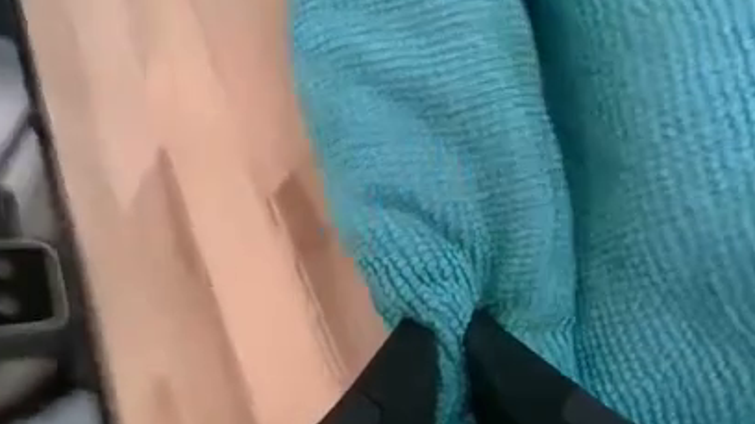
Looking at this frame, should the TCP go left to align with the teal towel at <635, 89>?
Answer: No.
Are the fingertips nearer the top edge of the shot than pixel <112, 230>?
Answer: No.
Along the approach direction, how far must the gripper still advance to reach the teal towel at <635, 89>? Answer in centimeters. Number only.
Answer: 0.7
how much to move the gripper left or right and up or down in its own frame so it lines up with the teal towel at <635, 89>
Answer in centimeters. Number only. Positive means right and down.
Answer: (3.1, -4.3)
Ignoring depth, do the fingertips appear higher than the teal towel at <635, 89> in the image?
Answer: No.
